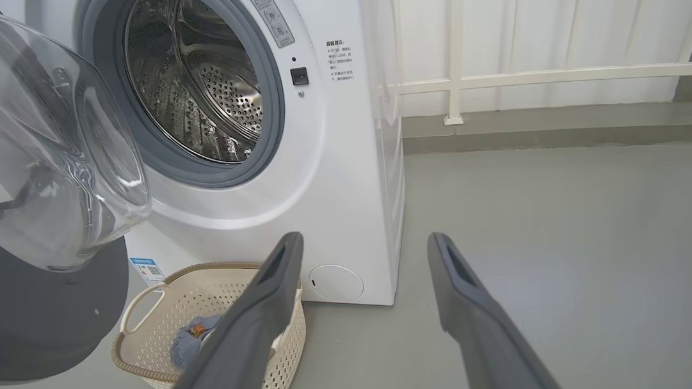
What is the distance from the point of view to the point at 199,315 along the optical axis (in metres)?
0.639

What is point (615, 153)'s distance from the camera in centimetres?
98.0

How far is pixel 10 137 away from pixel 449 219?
31.67 inches

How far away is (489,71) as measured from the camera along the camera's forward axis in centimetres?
110.1

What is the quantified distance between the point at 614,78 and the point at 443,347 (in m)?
1.081

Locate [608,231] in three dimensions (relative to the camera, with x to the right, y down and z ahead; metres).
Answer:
(0.602, 0.085, 0.702)

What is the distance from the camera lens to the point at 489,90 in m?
1.182

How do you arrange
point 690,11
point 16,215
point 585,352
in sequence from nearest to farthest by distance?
point 16,215
point 585,352
point 690,11

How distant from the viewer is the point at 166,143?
1.892 ft

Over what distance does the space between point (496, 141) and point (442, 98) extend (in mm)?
258

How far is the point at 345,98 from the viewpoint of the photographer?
0.401m

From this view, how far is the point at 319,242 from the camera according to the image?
54.7 centimetres

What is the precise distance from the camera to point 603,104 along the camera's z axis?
3.703ft

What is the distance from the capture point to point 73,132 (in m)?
0.320

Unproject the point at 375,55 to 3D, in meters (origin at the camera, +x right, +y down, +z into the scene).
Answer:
(0.038, -0.175, 0.399)

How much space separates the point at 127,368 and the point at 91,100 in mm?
370

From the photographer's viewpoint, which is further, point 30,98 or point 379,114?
point 379,114

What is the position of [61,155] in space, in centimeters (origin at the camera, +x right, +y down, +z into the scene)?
(-27.0, -3.7, 30.0)

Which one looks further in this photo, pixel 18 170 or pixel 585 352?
pixel 585 352

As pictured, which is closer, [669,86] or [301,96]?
[301,96]

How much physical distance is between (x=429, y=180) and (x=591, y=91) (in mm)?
714

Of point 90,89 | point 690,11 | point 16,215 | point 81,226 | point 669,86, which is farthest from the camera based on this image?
point 669,86

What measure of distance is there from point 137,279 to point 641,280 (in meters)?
1.081
